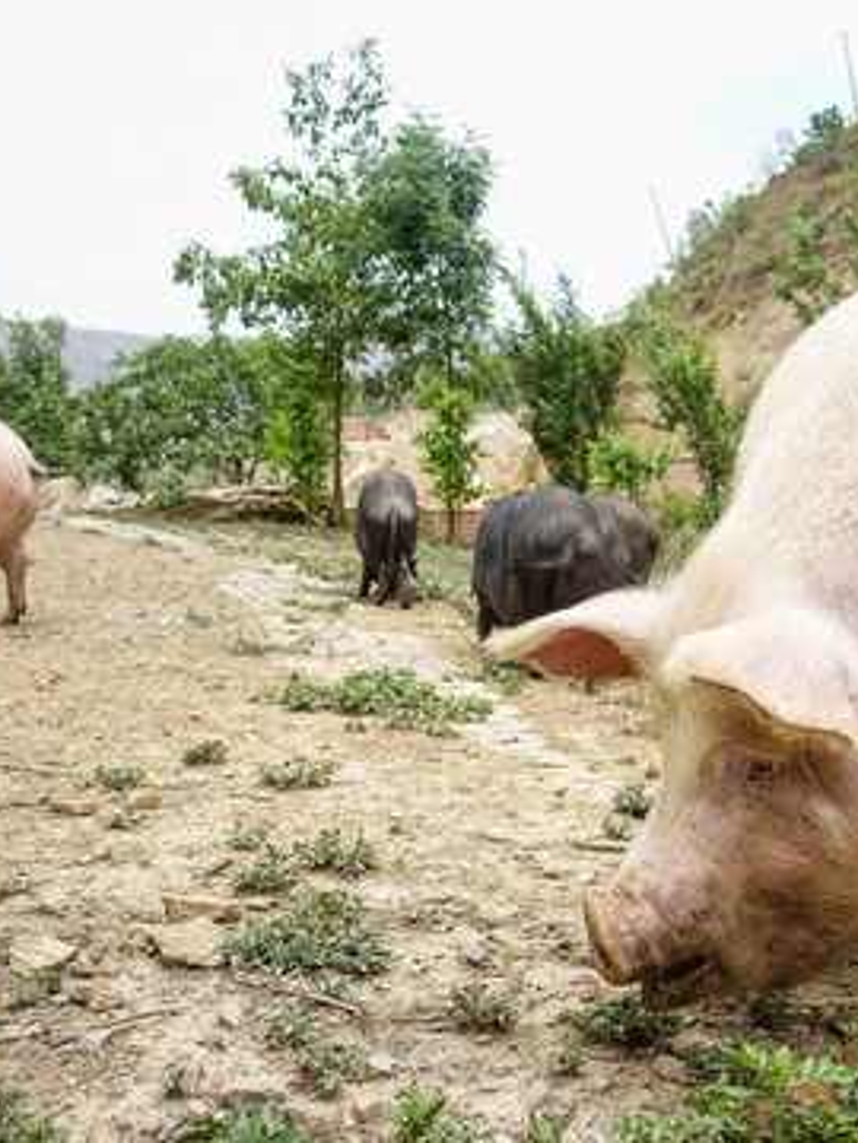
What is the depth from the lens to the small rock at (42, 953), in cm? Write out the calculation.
Opposite edges: (8, 956), (77, 954)
True span across the line of sight ≈ 18.5 cm
Apparent span = √((77 - 8)² + (956 - 954)²) = 69 px
Focal length ≈ 1070 px
Distance = focal length · true span / apparent span = 1070 · 18.5 / 69 = 286.9 cm
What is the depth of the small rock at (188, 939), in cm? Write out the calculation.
Opposite edges: (148, 939), (228, 939)
True span across the line of sight ≈ 21.7 cm
Apparent span = 228 - 148 = 80 px
Distance = focal length · true span / apparent span = 1070 · 21.7 / 80 = 290.2 cm
